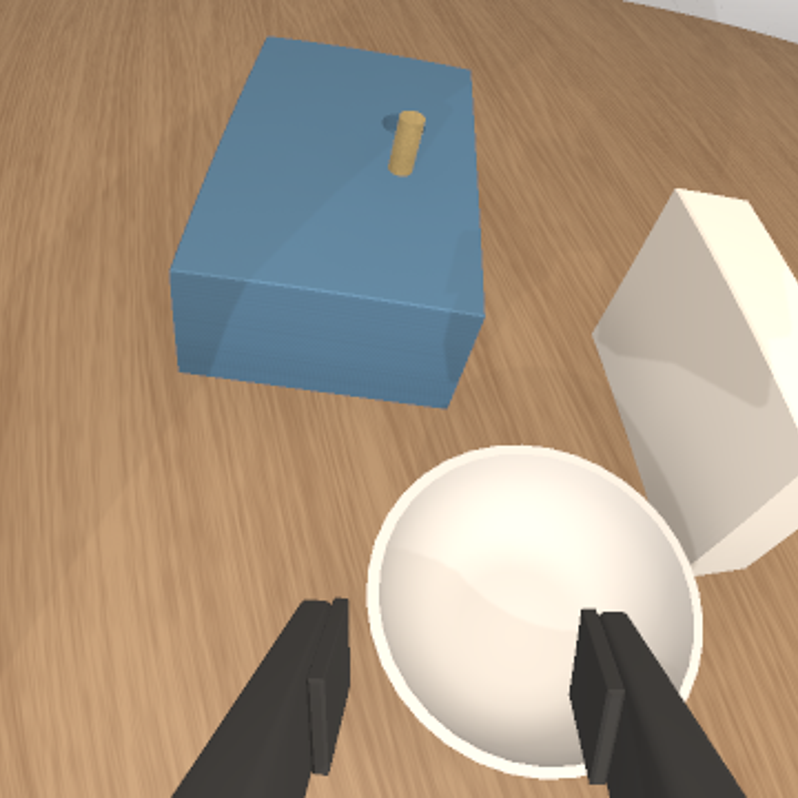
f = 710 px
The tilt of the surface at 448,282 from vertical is 90°.
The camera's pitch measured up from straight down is 37°.
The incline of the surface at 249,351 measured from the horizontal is 90°.
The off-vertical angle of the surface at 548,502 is 38°.
